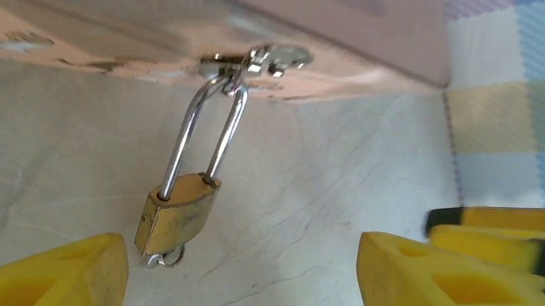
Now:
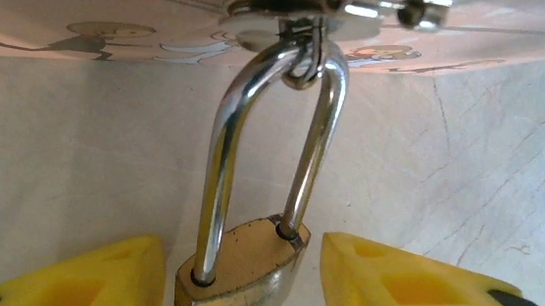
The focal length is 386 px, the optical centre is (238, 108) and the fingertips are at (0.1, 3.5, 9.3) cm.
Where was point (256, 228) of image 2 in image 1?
[191, 178]
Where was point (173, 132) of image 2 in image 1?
[136, 122]
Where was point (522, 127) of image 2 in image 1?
[350, 144]
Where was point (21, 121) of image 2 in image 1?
[49, 106]
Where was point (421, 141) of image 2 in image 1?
[286, 146]
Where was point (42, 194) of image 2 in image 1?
[59, 153]
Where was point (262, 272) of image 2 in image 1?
[194, 197]
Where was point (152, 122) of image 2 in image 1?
[125, 114]
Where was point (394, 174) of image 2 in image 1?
[268, 165]
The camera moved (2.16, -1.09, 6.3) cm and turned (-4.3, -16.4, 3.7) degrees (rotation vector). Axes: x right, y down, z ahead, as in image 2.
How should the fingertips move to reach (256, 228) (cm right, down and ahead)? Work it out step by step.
Match in image 1: (191, 178)
Lens distortion: small
With the camera's turn undone = (191, 178) rotated by (4.3, 16.4, -3.7) degrees = (306, 148)
Parallax in y = 148 - 228 = -80 px
Pixels from centre = 148 - 108 = 40 px
Depth = (focal length × move down - pixels from centre × move ahead) / parallax = (386 × (-1.09) - 40 × 6.3) / (-80) = (-420.74 - 252) / (-80) = -672.74 / (-80) = 8.4 cm
Right of the camera = (x - centre x) × depth / focal length = (256 - 238) × 8.4 / 386 = 0.4 cm
Down from the camera = (y - centre y) × depth / focal length = (228 - 108) × 8.4 / 386 = 2.6 cm
From the fingertips = (right, down, depth) - fingertips = (0.4, 2.6, 8.4) - (0.1, 3.5, 9.3) = (0.3, -0.9, -0.9) cm
Would closing now pinch that exact spot? maybe
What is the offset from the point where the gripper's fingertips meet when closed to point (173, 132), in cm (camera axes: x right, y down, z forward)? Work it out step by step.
Match in image 1: (136, 122)
Lens distortion: small
With the camera's turn undone = (136, 122) rotated by (4.3, 16.4, -3.7) degrees = (249, 96)
Parallax in x = 249 - 173 = 76 px
Pixels from centre = 249 - 238 = 11 px
Depth = (focal length × move right - pixels from centre × move ahead) / parallax = (386 × 2.16 - 11 × 6.3) / 76 = (833.76 - 69.3) / 76 = 764.46 / 76 = 10.1 cm
Right of the camera = (x - centre x) × depth / focal length = (173 - 238) × 10.1 / 386 = -1.7 cm
Down from the camera = (y - centre y) × depth / focal length = (132 - 108) × 10.1 / 386 = 0.6 cm
From the fingertips = (right, down, depth) - fingertips = (-1.7, 0.6, 10.1) - (0.1, 3.5, 9.3) = (-1.8, -2.9, 0.8) cm
Would closing now pinch that exact spot? no
